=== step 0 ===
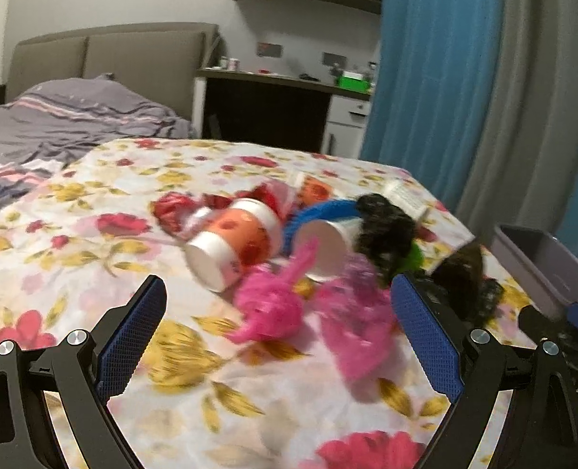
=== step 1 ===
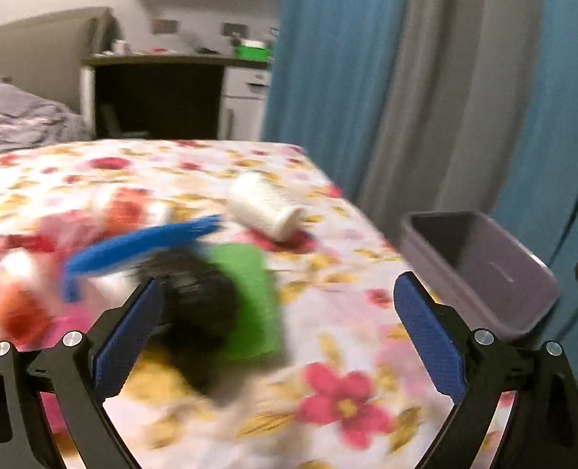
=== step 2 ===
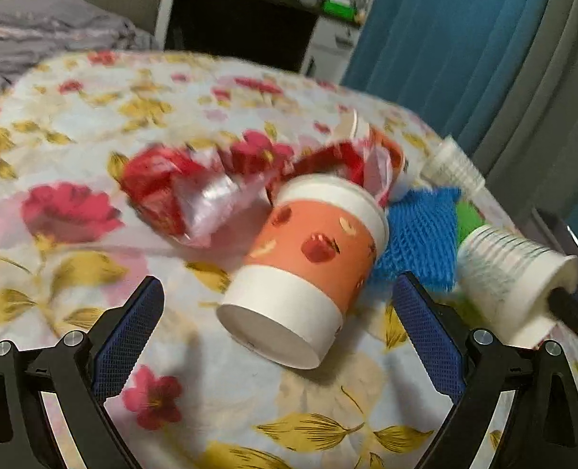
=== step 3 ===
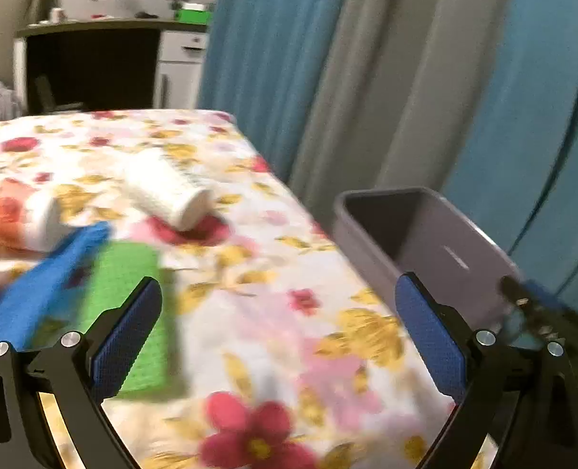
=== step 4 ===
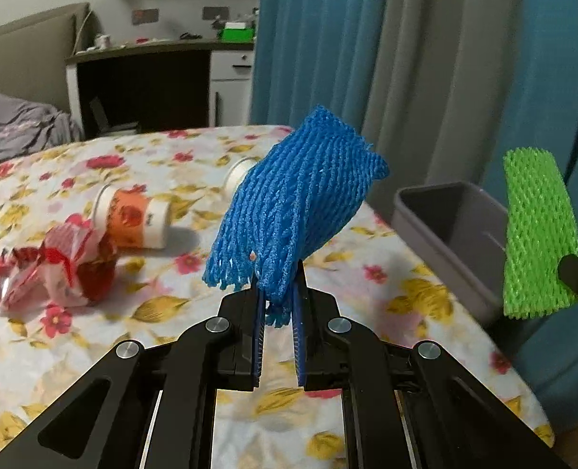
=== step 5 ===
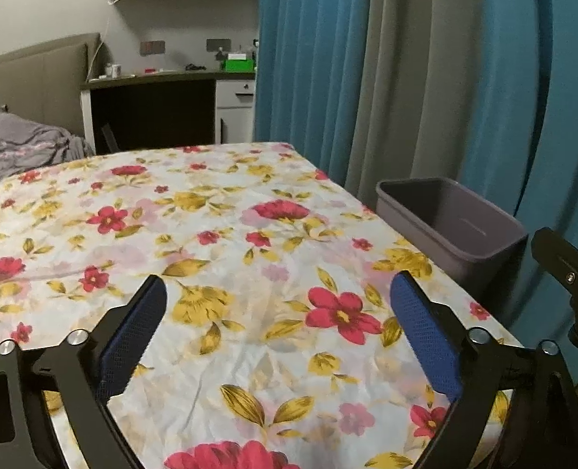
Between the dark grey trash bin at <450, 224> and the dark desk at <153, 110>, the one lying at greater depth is the dark desk.
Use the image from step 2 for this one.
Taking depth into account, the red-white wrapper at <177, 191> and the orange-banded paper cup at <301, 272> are 89 millimeters apart.
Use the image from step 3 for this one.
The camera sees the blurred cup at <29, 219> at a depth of 170 millimeters.
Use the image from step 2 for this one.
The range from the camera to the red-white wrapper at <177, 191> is 158 millimeters.
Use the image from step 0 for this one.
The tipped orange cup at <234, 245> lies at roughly 260 millimeters from the camera.
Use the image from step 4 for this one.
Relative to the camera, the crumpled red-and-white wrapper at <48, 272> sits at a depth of 193 millimeters.
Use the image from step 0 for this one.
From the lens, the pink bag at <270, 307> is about 215 millimeters away.
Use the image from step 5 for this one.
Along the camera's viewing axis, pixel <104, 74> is 1354 millimeters out.
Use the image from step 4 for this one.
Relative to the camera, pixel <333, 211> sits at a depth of 137 millimeters.
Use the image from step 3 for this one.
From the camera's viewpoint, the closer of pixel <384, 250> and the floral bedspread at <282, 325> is the floral bedspread at <282, 325>.
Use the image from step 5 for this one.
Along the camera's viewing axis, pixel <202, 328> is 257 millimeters out.
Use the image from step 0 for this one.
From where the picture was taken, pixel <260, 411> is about 179 millimeters away.
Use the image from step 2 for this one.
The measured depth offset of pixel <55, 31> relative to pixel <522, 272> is 580 millimeters.
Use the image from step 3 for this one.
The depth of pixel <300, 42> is 514 millimeters.
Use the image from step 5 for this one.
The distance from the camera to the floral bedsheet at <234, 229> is 403 millimeters.
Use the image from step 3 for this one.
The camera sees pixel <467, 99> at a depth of 349 millimeters.
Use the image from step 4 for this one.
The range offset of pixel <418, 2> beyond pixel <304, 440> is 180 millimeters.
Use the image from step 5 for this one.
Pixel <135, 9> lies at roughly 1262 millimeters from the camera.
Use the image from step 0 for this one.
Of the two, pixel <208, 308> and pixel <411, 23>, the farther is pixel <411, 23>.
